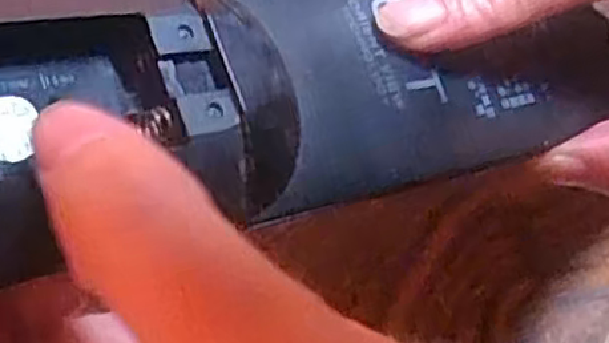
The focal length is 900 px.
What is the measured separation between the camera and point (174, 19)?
145mm

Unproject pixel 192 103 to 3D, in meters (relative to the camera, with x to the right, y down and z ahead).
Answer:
(-0.018, -0.011, 0.141)

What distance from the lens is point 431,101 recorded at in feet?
0.59

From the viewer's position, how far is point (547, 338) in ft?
0.81

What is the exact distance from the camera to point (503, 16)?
0.584 feet

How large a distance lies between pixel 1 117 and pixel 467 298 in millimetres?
155

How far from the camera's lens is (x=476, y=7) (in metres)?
0.18

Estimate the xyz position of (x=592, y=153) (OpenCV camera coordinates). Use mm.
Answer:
(62, -4, 201)

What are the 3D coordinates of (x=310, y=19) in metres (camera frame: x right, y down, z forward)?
(0.001, -0.029, 0.171)

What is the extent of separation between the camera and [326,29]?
0.566ft

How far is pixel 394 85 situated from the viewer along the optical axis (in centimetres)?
17.4

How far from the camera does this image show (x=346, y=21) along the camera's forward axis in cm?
17.5

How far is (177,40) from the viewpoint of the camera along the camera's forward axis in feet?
0.47
